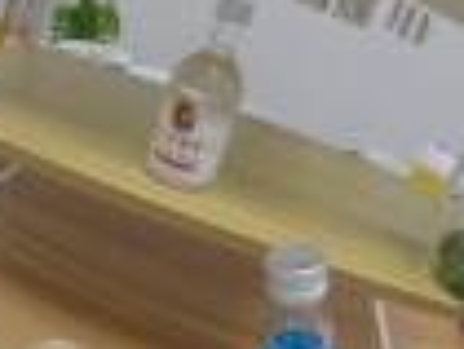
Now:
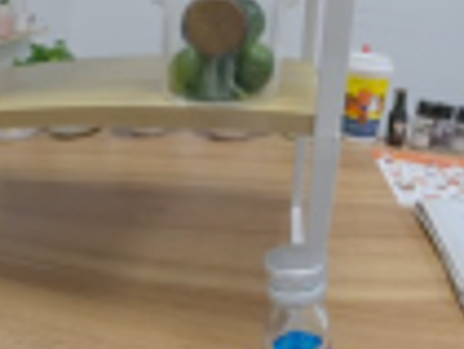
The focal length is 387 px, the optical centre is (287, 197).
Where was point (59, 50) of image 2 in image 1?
[108, 11]
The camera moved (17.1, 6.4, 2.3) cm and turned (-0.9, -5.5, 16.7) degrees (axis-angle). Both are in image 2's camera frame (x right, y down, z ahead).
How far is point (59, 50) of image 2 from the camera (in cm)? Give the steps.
Same point in image 1: (108, 11)
Lens distortion: too large to triangulate
Estimated depth ≈ 121.6 cm
